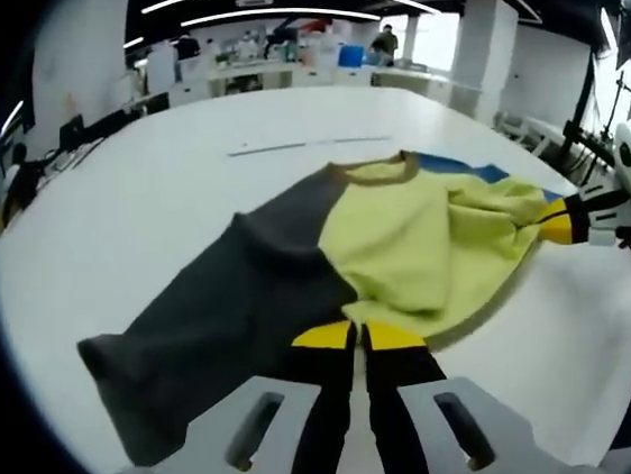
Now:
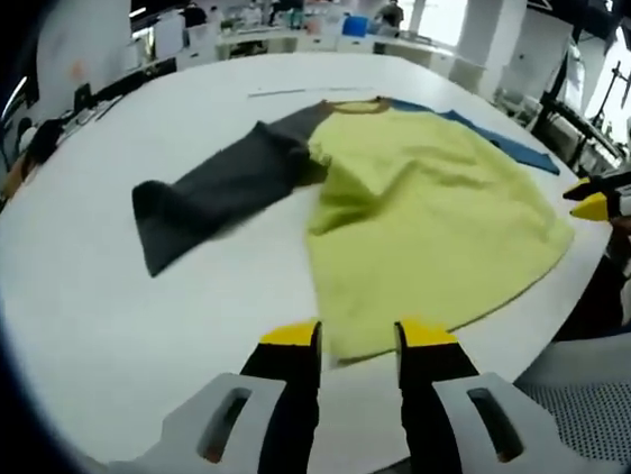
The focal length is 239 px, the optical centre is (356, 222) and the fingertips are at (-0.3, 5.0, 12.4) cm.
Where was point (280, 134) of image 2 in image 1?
[266, 240]
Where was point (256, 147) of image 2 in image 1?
[235, 268]
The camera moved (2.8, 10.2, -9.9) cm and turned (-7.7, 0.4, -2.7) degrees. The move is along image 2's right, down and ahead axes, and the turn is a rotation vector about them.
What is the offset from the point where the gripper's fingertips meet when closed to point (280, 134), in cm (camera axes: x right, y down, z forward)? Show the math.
In image 1: (266, 240)
Lens distortion: too large to triangulate
Depth ≈ 28.6 cm
Right of the camera ≈ -10.0 cm
Down from the camera ≈ -11.5 cm
From the fingertips = (right, down, depth) − fingertips = (-10.0, -11.5, 28.6) − (-0.3, 5.0, 12.4) = (-9.7, -16.5, 16.2) cm
Between the fingers? no
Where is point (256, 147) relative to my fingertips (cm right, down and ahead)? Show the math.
In image 1: (235, 268)
Lens distortion: too large to triangulate
Depth ≈ 27.1 cm
Right of the camera ≈ -12.6 cm
Down from the camera ≈ -9.4 cm
From the fingertips = (right, down, depth) − fingertips = (-12.6, -9.4, 27.1) − (-0.3, 5.0, 12.4) = (-12.3, -14.4, 14.7) cm
Between the fingers? no
